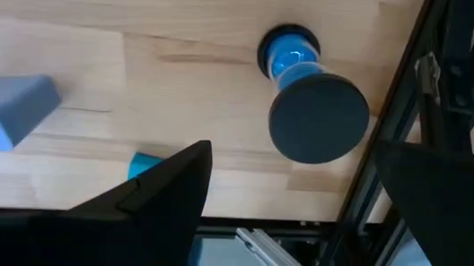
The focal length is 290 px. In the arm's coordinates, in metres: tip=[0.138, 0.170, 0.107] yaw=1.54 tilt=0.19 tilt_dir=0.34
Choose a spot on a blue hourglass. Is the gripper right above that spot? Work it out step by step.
Blue hourglass: at (304, 100)
Where the gripper would land: (291, 124)
Gap right in the image ≈ 0.006 m
Gap up in the image ≈ 0.011 m
Image right, in the arm's axes = (cos(yaw), sin(yaw)) = (cos(1.54), sin(1.54)) = (0.031, 1.000)
Image up, in the arm's axes = (-sin(yaw), cos(yaw)) = (-1.000, 0.031)
Move = gap right × image right + gap up × image up = 0.006 × (0.031, 1.000) + 0.011 × (-1.000, 0.031) = (-0.011, 0.006) m
Target = tip + move = (0.138, 0.170) + (-0.011, 0.006) = (0.127, 0.176) m
Length of the move = √((-0.011)² + 0.006²) = 0.013 m
Lined up (within 0.02 m)? 0.013 < 0.02, so yes
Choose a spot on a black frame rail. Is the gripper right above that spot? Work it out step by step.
Black frame rail: at (415, 60)
Where the gripper would land: (291, 124)
Gap right in the image ≈ 0.103 m
Gap up in the image ≈ -0.008 m, after correcting for the viewing angle (in raw pixels, the point is above the landing spot)
Image right, in the arm's axes = (cos(yaw), sin(yaw)) = (cos(1.54), sin(1.54)) = (0.031, 1.000)
Image up, in the arm's axes = (-sin(yaw), cos(yaw)) = (-1.000, 0.031)
Move = gap right × image right + gap up × image up = 0.103 × (0.031, 1.000) + (-0.008) × (-1.000, 0.031) = (0.011, 0.103) m
Target = tip + move = (0.138, 0.170) + (0.011, 0.103) = (0.149, 0.273) m
Length of the move = √(0.011² + 0.103²) = 0.104 m
Lined up (within 0.02 m)? 0.104 ≥ 0.02, so no
